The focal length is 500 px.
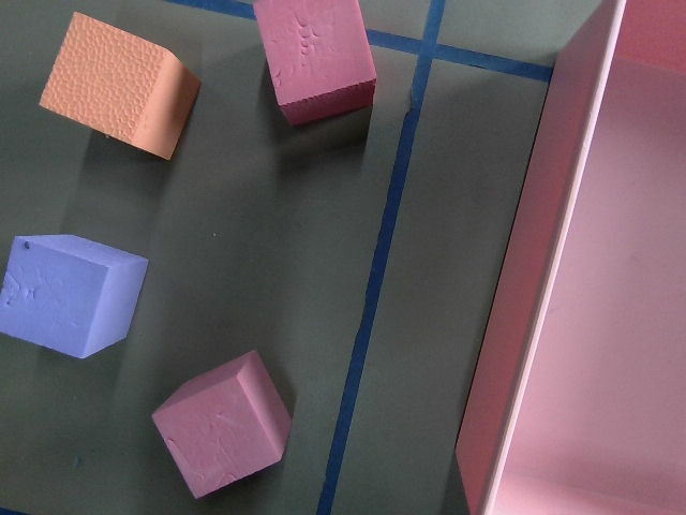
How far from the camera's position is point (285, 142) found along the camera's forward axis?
1.145 feet

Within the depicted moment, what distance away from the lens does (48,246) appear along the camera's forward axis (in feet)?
0.981

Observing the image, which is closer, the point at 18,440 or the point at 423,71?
the point at 423,71

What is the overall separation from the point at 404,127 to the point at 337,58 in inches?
3.06

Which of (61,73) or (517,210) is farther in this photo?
(517,210)

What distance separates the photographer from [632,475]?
354 mm

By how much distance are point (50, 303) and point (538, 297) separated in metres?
0.282

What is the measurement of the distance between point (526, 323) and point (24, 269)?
0.294 m

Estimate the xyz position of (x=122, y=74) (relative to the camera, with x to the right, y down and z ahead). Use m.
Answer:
(-0.130, -0.106, 0.290)

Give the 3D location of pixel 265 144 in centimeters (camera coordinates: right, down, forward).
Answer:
(-5.6, -7.9, 34.9)

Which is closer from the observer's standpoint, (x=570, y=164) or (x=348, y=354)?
(x=570, y=164)

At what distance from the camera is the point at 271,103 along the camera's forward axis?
1.141 ft

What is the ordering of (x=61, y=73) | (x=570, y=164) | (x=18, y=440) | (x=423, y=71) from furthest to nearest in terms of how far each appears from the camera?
(x=18, y=440) > (x=423, y=71) > (x=61, y=73) > (x=570, y=164)

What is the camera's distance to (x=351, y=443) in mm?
360

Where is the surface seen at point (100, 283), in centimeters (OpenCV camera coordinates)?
(-14.8, 1.7, 30.0)

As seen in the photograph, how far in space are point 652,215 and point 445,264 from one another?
0.146 m

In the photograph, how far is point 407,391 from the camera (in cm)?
35.6

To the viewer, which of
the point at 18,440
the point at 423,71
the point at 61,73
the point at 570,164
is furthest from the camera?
the point at 18,440

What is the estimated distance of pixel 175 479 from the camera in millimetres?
365

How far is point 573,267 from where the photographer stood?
0.347 m

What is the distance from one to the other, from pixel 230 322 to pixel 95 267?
99mm

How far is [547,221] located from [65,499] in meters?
0.389

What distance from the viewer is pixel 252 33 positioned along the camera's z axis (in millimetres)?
346
